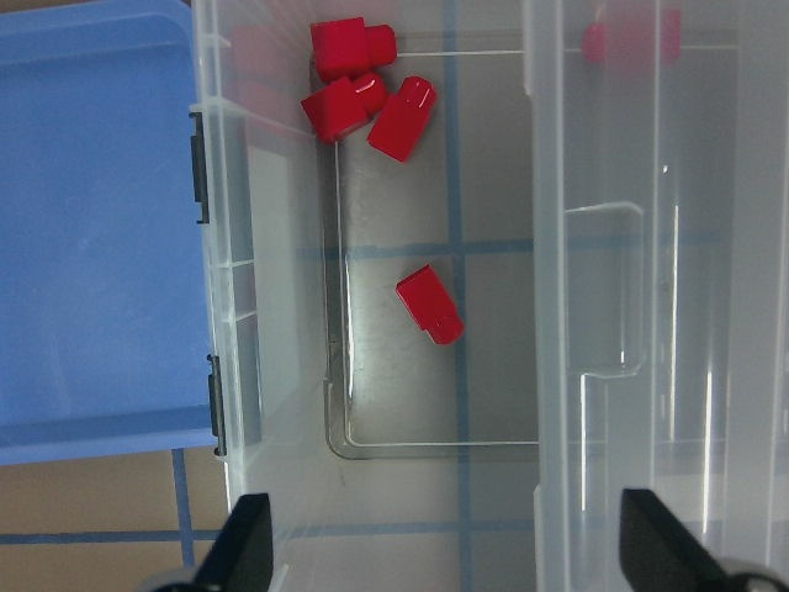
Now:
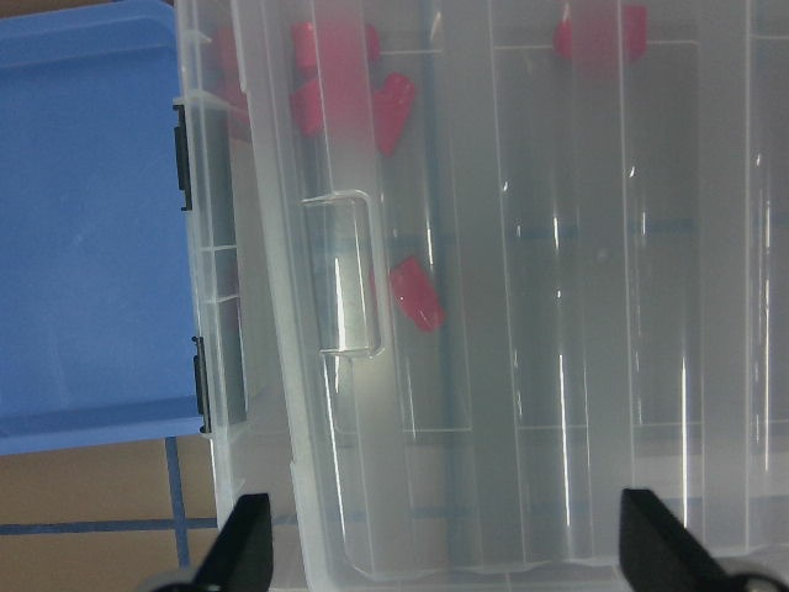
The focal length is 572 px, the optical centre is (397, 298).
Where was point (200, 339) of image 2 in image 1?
[215, 359]
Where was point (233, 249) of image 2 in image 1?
[251, 264]
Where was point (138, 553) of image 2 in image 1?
[143, 564]
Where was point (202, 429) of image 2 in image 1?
[216, 451]
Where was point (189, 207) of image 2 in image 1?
[206, 221]
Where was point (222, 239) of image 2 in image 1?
[240, 255]
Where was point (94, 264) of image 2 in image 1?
[99, 269]
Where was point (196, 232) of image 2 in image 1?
[213, 247]
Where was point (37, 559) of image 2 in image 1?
[39, 569]
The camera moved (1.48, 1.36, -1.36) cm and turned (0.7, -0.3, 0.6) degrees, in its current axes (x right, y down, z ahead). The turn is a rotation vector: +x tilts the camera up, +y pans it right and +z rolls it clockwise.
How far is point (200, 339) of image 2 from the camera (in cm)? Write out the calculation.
Match in image 1: (215, 359)
Lens distortion: small
Without the rotation = (215, 359) rotated by (-0.7, 0.3, -0.6) degrees = (219, 368)
Shift in y = 368 - 339 = 29 px
Pixels from centre = 368 - 298 = 70 px
Depth = (focal length * move down - pixels from centre * move ahead) / shift = (572 * 1.36 - 70 * (-1.36)) / 29 = (777.92 - (-95.2)) / 29 = 873.12 / 29 = 30.1 cm
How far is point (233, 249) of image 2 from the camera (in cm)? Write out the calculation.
Match in image 1: (251, 264)
Lens distortion: small
Without the rotation = (251, 264) rotated by (-0.7, 0.3, -0.6) degrees = (254, 273)
Shift in y = 273 - 249 = 24 px
Pixels from centre = 273 - 298 = -25 px
Depth = (focal length * move down - pixels from centre * move ahead) / shift = (572 * 1.36 - (-25) * (-1.36)) / 24 = (777.92 - 34) / 24 = 743.92 / 24 = 31.0 cm
